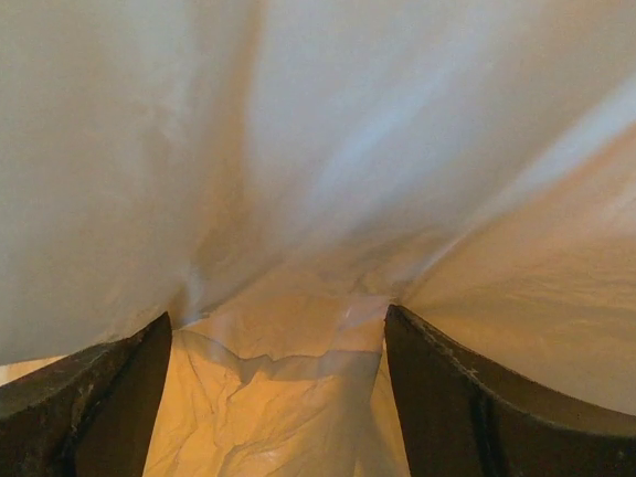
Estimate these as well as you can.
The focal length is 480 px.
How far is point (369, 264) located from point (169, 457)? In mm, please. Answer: 96
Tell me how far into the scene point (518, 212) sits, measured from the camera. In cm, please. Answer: 14.2
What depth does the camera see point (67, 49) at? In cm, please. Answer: 13.3
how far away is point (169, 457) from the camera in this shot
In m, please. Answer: 0.160
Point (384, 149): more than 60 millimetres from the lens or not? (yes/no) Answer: Yes
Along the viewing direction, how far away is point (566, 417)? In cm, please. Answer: 6.9
